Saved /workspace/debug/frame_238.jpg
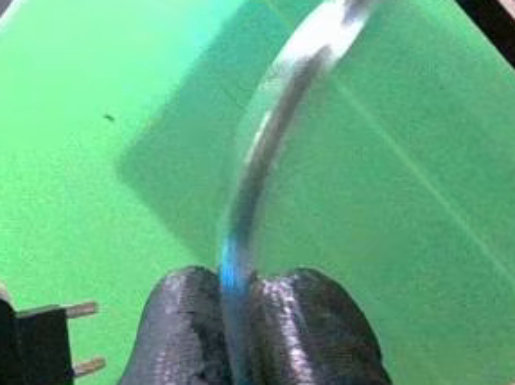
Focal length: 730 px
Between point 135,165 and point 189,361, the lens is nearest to point 189,361.
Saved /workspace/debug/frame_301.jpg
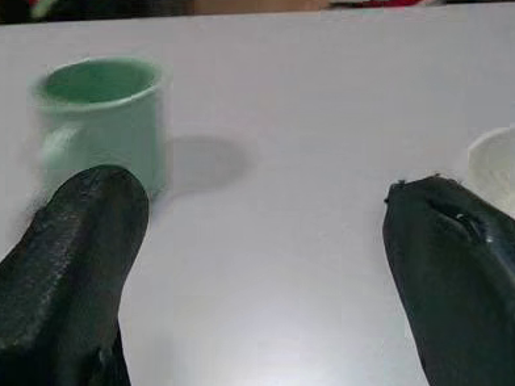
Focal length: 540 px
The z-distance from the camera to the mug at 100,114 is 12.3 inches.
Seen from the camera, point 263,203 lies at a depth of 14.5 inches.
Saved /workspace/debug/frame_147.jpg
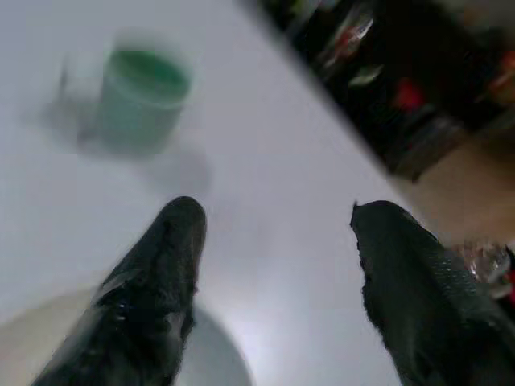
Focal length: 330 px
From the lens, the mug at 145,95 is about 11.8 inches away.
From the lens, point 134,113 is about 11.6 inches away.
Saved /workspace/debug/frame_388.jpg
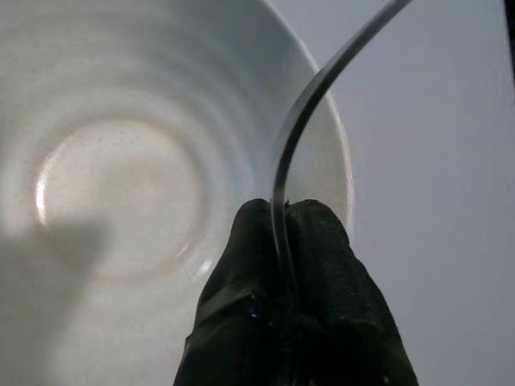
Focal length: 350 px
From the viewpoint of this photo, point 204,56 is 6.2 inches away.
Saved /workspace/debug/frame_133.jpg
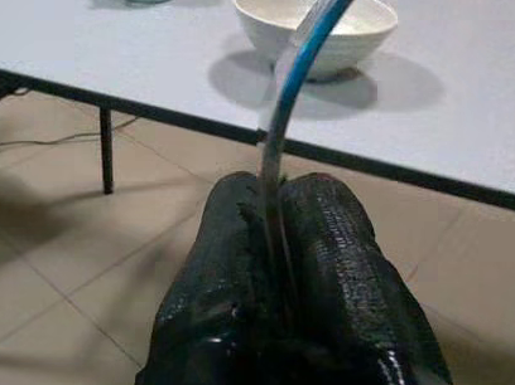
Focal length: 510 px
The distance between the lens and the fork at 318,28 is 2.6 inches.
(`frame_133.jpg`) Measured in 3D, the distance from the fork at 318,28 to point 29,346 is 40.7 inches.
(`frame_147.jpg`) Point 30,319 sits 8.8 inches from the camera.
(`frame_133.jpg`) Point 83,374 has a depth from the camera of 36.3 inches.
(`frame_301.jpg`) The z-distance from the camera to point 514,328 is 2.6 inches.
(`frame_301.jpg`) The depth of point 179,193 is 14.8 inches.
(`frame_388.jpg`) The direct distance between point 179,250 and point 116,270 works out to 1.1 inches.
